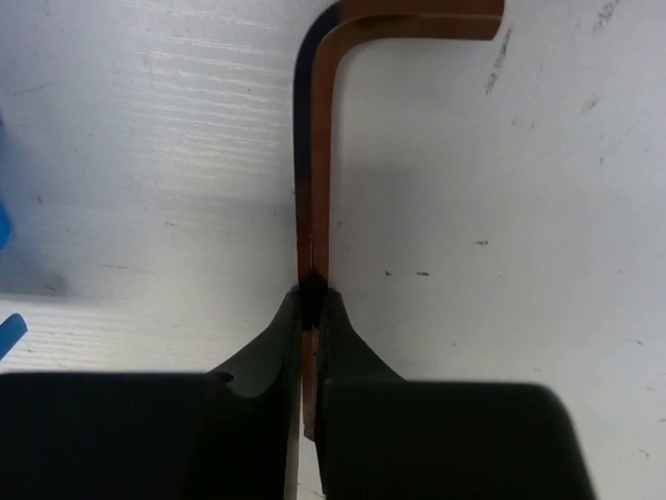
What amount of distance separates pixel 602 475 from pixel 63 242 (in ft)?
0.92

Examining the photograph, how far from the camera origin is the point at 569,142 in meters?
0.11

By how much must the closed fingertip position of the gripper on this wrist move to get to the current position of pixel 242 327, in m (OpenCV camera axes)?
(-0.029, 0.011, 0.009)

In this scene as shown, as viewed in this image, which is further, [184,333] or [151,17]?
[184,333]

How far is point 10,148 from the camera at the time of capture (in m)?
0.12

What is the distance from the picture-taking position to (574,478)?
2.9cm

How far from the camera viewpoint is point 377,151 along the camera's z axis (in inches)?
4.54

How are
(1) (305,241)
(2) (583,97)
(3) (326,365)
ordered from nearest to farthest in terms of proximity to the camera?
(3) (326,365)
(2) (583,97)
(1) (305,241)

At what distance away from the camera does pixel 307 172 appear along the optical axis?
119 mm

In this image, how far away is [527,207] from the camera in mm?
125

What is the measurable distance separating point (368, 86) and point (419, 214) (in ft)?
0.14

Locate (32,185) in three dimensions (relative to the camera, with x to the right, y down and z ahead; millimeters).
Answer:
(-92, -22, 124)

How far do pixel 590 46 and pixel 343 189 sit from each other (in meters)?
0.07

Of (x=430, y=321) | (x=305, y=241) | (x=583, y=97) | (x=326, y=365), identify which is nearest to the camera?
(x=326, y=365)

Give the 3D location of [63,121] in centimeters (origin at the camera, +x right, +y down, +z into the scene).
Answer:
(-7.5, -3.7, 11.2)

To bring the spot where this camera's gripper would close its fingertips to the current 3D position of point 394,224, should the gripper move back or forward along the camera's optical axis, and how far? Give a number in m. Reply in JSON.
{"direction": "back", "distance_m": 0.020}

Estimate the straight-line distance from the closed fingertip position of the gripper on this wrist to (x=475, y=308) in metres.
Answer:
0.06

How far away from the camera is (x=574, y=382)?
0.17 meters

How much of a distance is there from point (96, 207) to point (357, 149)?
84 mm

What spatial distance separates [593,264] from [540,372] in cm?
5.7

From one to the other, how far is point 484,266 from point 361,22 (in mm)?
85

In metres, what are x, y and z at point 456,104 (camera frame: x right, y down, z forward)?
(0.032, -0.040, 0.107)

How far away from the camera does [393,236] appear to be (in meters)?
0.13

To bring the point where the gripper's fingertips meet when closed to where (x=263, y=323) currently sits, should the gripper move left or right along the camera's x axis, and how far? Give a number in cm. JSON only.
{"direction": "left", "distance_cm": 2.0}

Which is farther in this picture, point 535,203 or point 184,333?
point 184,333

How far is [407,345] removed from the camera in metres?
0.16

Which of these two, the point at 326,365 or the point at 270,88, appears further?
the point at 270,88
